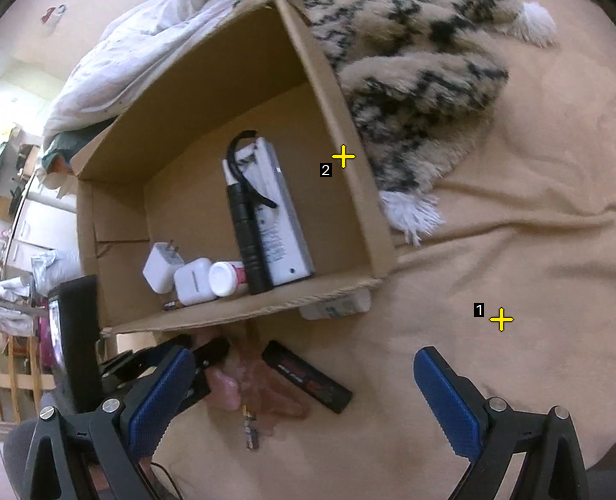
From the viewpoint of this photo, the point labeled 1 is 13.4 centimetres away.
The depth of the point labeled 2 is 10.0 centimetres.
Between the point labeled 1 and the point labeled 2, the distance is 14.3 centimetres.
